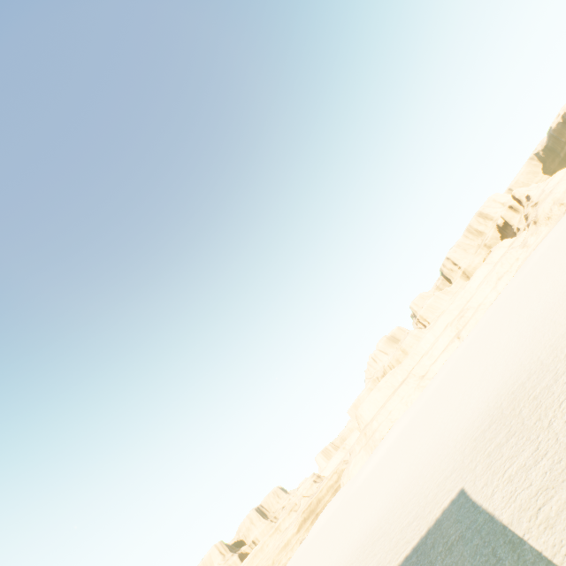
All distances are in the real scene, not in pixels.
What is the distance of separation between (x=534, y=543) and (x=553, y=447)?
3.76m

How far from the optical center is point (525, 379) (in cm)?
1716

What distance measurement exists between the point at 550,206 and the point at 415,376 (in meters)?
56.5

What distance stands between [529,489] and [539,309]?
77.2 ft

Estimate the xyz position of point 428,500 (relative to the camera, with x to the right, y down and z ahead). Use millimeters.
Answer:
(8932, 13384, 17375)

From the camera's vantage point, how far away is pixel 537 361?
17625mm

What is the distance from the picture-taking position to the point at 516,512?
9.52 m

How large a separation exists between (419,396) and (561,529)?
224ft

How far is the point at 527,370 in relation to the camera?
58.9 feet

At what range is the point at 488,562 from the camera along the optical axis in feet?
29.6

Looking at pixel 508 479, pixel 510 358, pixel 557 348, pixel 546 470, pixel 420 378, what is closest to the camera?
pixel 546 470

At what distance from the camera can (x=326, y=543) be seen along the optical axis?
4119 cm

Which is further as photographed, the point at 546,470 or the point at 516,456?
the point at 516,456

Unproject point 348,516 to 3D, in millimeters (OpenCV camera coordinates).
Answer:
(9546, 34224, 41562)

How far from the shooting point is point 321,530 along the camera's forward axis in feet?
198

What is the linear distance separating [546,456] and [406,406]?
70263 mm

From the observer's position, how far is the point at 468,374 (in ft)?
116

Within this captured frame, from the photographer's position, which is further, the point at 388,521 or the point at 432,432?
the point at 432,432

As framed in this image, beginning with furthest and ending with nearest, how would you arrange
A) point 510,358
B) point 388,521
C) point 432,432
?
point 432,432, point 510,358, point 388,521

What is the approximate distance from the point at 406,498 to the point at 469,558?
551 inches

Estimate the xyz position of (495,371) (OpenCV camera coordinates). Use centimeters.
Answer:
(1854, 775, 2467)

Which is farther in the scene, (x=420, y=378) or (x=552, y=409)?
(x=420, y=378)

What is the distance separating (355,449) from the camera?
254 feet
